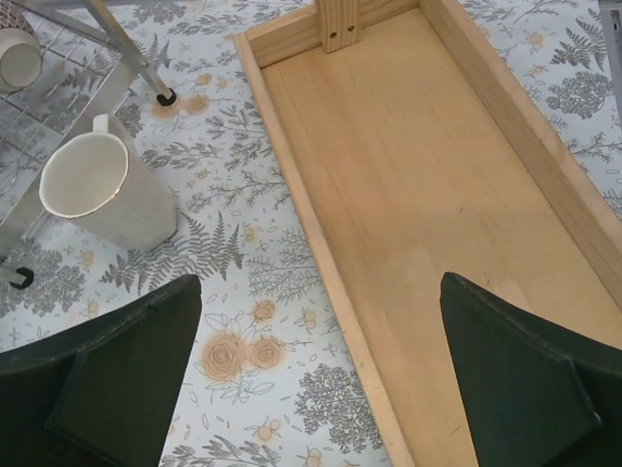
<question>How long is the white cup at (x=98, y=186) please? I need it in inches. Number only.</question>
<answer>4.6</answer>
